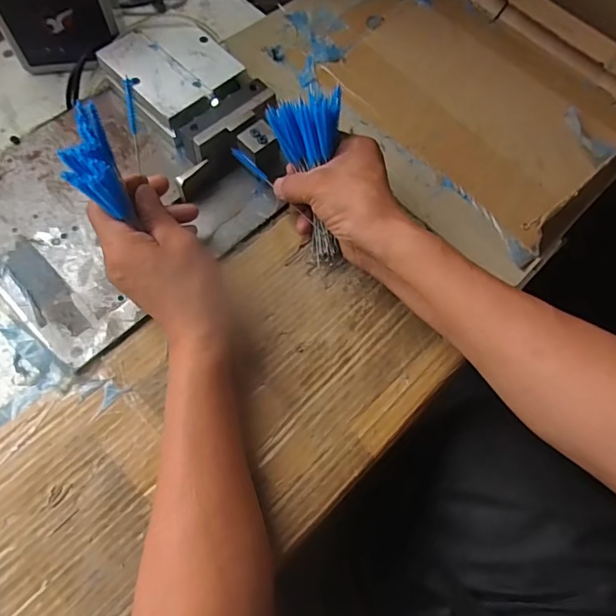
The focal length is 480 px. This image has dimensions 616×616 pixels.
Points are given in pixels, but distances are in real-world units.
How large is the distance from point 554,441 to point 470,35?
483 millimetres

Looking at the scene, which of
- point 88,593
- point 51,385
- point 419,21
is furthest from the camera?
point 419,21

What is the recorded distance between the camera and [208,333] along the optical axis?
348 mm

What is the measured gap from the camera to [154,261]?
1.114 ft

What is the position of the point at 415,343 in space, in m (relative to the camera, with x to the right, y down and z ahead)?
(0.093, 0.030, 0.418)

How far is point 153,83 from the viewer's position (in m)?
0.45

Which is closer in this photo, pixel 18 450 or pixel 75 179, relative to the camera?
pixel 75 179

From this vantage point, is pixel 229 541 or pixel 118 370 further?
pixel 118 370

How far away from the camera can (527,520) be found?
16.96 inches

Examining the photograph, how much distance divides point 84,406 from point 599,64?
0.63 metres

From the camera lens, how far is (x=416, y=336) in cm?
42.0

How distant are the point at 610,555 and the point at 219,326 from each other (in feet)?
1.27

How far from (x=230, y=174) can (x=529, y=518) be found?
1.376 feet

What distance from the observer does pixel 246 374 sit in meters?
0.40

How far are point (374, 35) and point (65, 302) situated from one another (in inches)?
17.62

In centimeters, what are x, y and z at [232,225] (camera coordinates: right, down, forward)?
(-6.9, -7.5, 44.2)

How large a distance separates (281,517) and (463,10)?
0.62 metres

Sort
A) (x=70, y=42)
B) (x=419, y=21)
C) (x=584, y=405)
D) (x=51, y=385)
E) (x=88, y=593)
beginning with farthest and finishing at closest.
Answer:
(x=419, y=21)
(x=70, y=42)
(x=51, y=385)
(x=88, y=593)
(x=584, y=405)

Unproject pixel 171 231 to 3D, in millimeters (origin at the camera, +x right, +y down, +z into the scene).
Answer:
(-101, -57, 358)

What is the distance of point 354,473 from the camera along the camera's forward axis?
0.38m

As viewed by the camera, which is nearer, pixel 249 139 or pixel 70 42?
pixel 249 139

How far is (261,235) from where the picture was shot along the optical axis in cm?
44.5

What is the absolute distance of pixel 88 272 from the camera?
1.368ft
